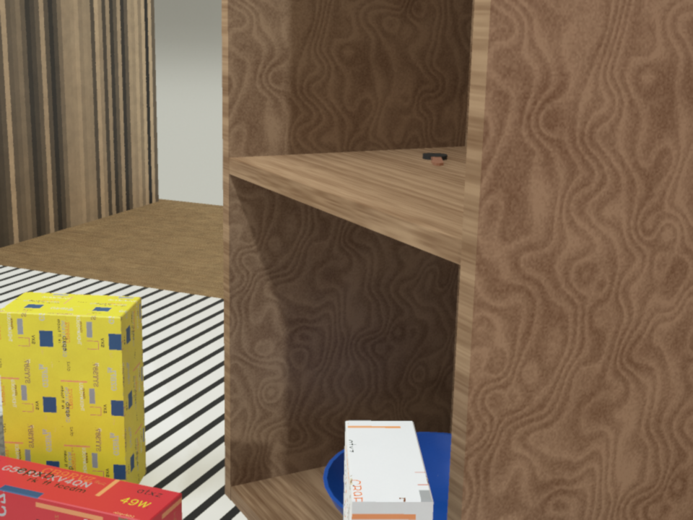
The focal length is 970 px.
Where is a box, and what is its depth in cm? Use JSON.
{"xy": [74, 383], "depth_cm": 76.3}
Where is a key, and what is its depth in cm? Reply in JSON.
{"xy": [435, 158], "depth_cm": 73.3}
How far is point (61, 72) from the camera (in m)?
4.747
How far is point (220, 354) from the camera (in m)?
1.141
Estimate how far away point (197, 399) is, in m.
1.004
